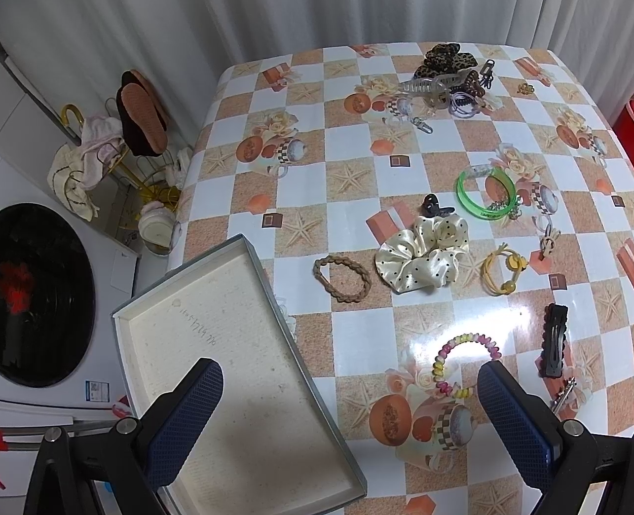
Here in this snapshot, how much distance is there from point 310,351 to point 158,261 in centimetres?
100.3

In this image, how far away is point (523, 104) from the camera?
1.249 feet

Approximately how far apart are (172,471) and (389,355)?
0.25 m

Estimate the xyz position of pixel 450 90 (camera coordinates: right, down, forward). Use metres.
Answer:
(0.193, -0.256, 0.377)

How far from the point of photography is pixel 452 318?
287 millimetres

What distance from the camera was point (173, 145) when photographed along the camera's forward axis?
37.54 inches

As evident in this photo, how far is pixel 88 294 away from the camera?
77.4 centimetres

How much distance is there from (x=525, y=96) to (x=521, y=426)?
1.818 ft

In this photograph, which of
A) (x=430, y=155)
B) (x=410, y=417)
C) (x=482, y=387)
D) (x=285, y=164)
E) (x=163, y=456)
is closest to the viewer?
(x=163, y=456)

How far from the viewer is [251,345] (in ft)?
1.02

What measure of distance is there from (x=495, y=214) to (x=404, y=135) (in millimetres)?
167

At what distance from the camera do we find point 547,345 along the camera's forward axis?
0.808 feet

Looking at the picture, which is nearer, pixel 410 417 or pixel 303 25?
pixel 410 417

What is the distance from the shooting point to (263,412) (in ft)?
0.92

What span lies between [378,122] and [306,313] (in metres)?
0.29

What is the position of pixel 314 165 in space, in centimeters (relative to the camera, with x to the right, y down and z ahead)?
(-0.5, -12.1, 39.3)

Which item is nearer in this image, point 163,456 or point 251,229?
point 163,456

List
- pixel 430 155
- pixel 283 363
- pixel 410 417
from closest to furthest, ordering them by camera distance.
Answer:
pixel 410 417 → pixel 283 363 → pixel 430 155

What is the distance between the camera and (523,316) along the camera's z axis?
0.27m

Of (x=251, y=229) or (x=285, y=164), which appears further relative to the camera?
(x=285, y=164)

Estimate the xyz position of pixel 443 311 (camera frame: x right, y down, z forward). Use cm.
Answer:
(13.0, 5.5, 29.1)

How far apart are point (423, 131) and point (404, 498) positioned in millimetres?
454

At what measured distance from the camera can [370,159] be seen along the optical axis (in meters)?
0.38
